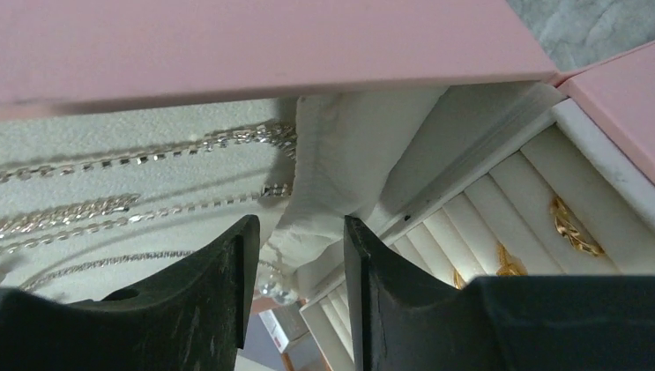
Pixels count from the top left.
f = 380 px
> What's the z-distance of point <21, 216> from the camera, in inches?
~3.8 inches
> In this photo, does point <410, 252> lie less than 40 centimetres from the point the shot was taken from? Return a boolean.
true
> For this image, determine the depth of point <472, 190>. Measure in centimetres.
~13.5 centimetres
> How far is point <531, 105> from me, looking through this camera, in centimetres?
~9.5 centimetres
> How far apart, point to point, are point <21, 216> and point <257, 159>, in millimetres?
~63 millimetres
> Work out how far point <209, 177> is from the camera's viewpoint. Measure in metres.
~0.113 metres
